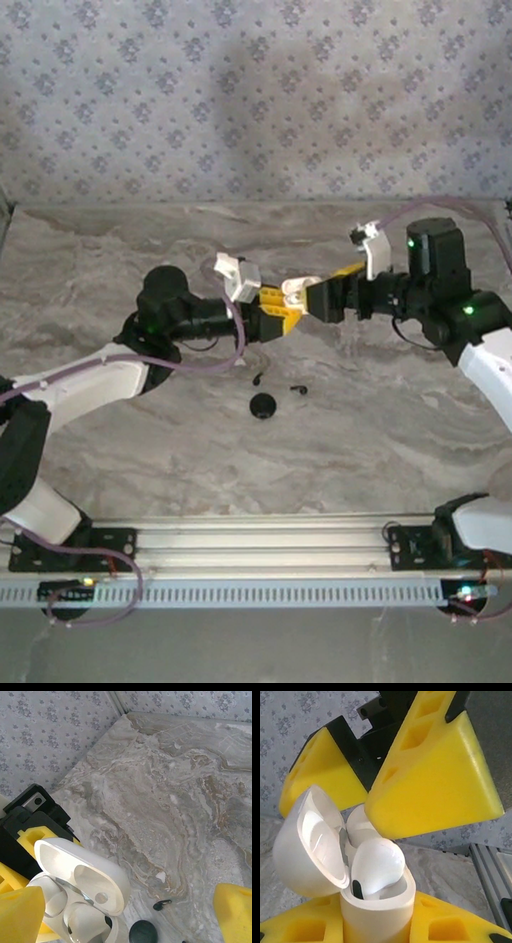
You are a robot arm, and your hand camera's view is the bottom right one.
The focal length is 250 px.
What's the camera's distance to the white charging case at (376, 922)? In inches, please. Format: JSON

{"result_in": 2.5}

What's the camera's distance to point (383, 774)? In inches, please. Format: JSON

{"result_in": 3.2}

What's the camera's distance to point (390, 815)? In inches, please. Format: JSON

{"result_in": 3.0}

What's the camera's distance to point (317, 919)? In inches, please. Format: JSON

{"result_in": 2.7}

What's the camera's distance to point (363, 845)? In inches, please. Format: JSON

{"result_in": 2.8}

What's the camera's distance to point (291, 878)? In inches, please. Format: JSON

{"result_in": 2.4}

